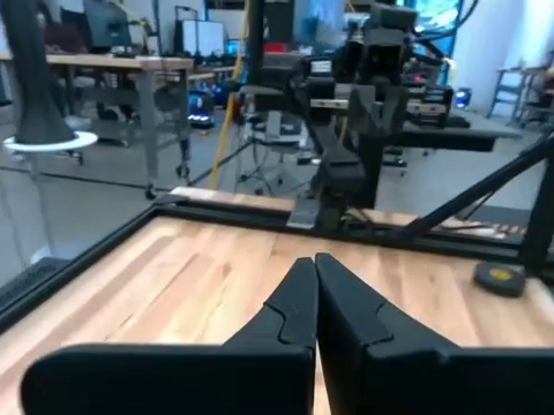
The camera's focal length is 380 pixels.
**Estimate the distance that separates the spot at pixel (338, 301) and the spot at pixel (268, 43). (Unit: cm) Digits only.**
116.3

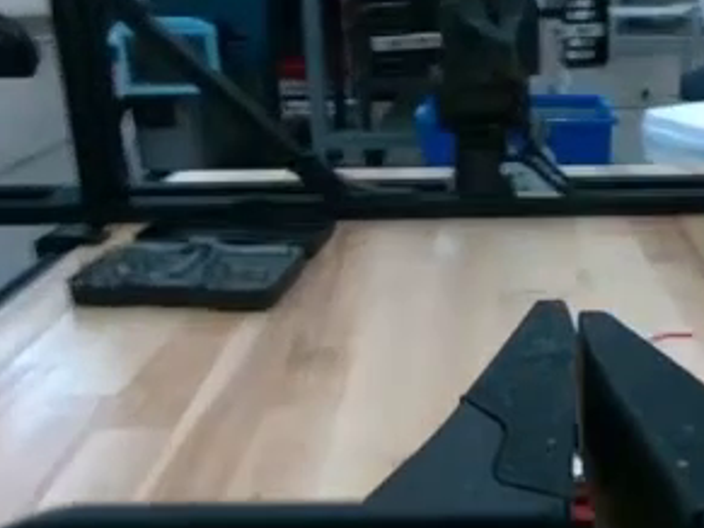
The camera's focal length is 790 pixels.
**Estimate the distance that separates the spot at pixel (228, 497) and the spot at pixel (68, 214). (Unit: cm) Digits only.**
47.6

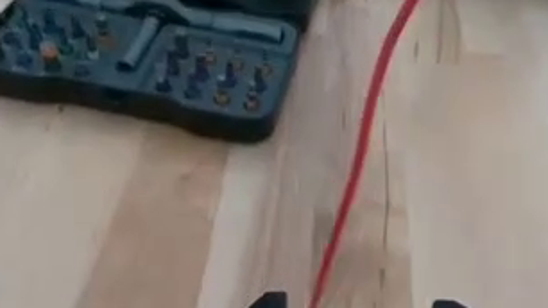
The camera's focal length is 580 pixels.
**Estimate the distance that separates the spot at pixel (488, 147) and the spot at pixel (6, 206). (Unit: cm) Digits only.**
23.5

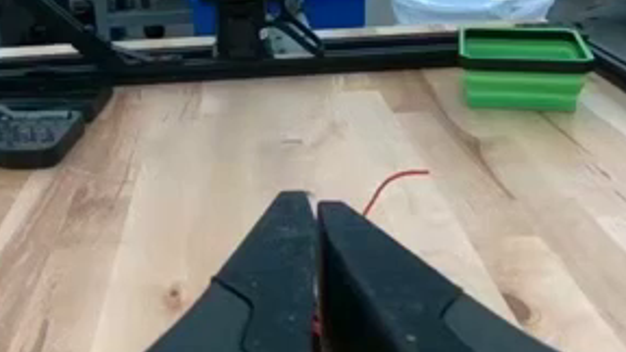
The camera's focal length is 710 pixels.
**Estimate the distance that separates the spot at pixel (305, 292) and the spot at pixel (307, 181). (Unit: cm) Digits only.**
45.8

